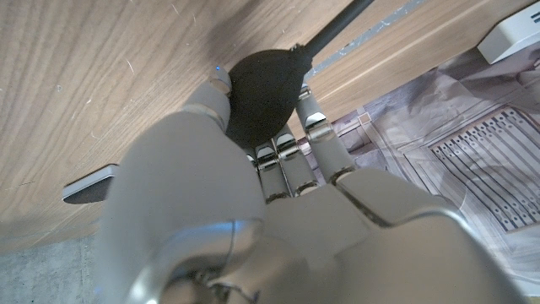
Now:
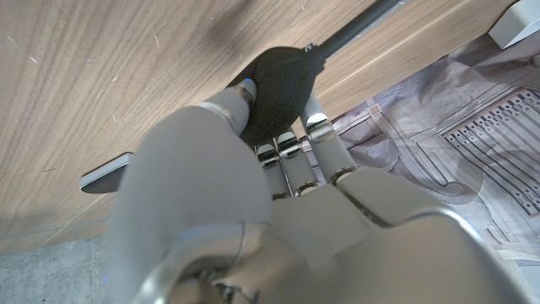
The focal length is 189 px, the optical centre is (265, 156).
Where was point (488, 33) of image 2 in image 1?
[476, 47]
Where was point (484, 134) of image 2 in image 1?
[469, 149]
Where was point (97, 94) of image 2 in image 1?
[71, 115]
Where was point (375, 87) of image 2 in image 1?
[364, 97]
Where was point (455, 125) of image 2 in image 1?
[441, 138]
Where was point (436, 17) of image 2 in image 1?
[423, 35]
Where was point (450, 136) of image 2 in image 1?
[436, 148]
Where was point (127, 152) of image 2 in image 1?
[111, 164]
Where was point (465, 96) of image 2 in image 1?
[452, 110]
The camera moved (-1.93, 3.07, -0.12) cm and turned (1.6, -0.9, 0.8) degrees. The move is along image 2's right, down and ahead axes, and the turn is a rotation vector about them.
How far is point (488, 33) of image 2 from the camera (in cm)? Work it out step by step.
Match in image 1: (476, 47)
Lens distortion: small, but non-square pixels can throw off triangulation
Depth: about 39.2 cm
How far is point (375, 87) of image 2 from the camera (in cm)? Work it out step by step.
Match in image 1: (364, 97)
Lens distortion: small, but non-square pixels can throw off triangulation
Depth: about 43.6 cm
